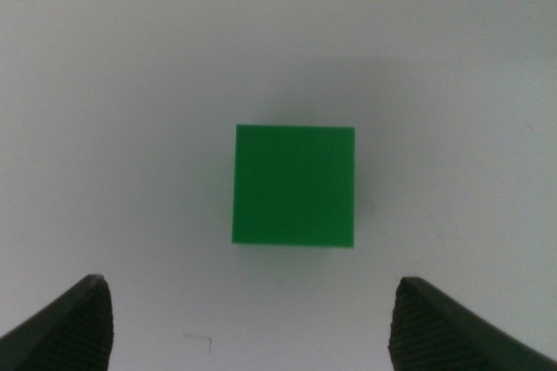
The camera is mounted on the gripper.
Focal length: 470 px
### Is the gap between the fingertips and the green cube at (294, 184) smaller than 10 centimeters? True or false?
True.

